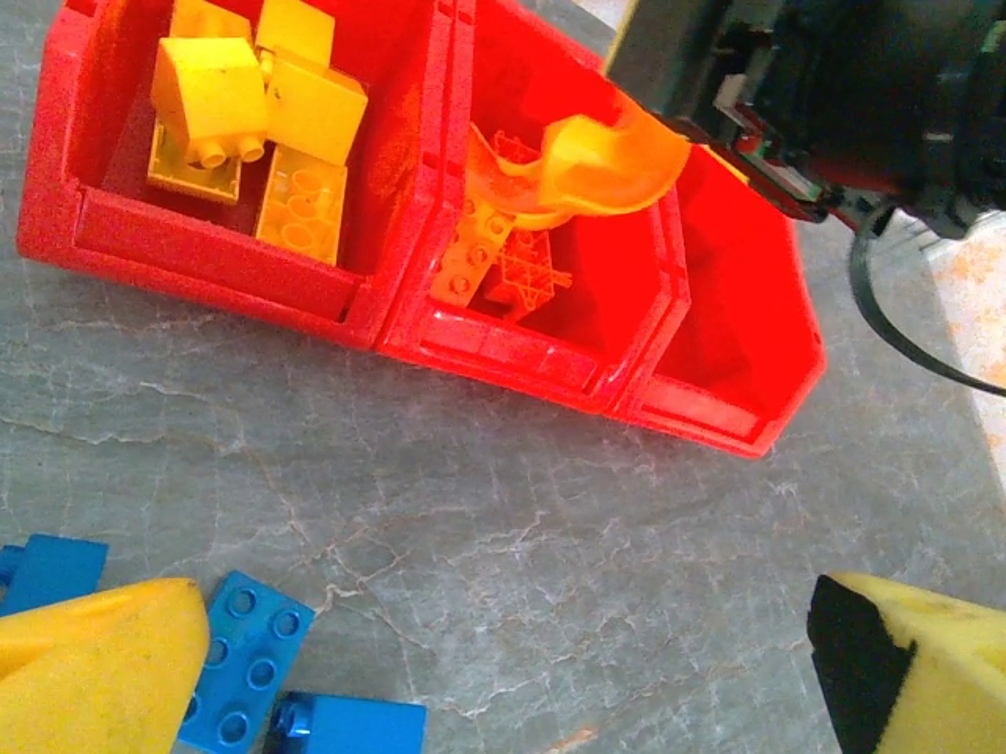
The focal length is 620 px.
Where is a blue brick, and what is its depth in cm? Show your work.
Pixel: (312, 723)
Edge pixels: (272, 723), (425, 723)
Size in the image = 425 − 272 = 153 px
Actual size ≈ 4.9 cm
Distance = focal length × actual size ÷ size in the image = 620 × 4.9 ÷ 153 = 19.9 cm
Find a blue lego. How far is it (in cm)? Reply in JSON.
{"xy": [260, 627], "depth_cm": 19.9}
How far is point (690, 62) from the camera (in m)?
0.190
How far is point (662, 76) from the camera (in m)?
0.194
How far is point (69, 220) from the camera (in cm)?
19.1
